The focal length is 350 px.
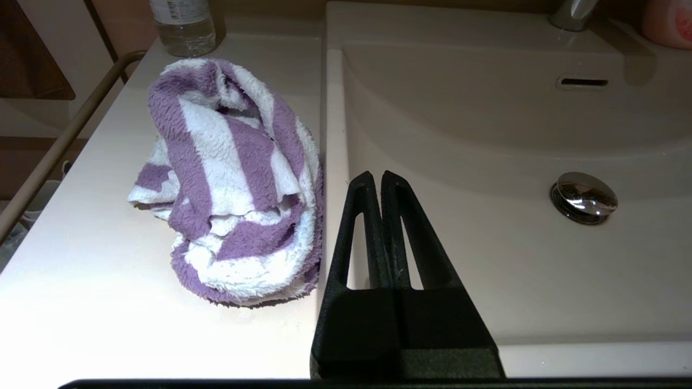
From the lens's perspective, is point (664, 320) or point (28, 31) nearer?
point (664, 320)

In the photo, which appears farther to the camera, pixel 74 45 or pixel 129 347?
pixel 74 45

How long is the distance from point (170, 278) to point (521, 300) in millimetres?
298

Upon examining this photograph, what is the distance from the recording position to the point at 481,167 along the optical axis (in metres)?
0.433

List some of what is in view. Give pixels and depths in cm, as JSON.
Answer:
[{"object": "purple-and-white striped towel", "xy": [229, 179], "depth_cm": 23.7}]

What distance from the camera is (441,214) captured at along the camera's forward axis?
376 millimetres

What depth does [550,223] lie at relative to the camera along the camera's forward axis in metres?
0.385

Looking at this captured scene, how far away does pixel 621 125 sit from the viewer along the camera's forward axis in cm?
44.4

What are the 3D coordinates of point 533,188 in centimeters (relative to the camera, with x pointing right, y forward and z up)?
(22.4, 41.9, 1.3)

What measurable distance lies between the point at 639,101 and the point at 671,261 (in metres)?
0.202

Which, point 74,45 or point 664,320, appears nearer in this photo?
point 664,320

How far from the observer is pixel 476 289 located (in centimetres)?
32.3

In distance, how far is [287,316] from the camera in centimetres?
24.0

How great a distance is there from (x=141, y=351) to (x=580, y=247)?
1.324ft

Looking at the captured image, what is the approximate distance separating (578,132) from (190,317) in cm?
48.5

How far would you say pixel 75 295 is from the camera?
238 mm

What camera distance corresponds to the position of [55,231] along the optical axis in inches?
10.71

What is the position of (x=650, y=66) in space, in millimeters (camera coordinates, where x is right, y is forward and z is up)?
(359, 411, 157)
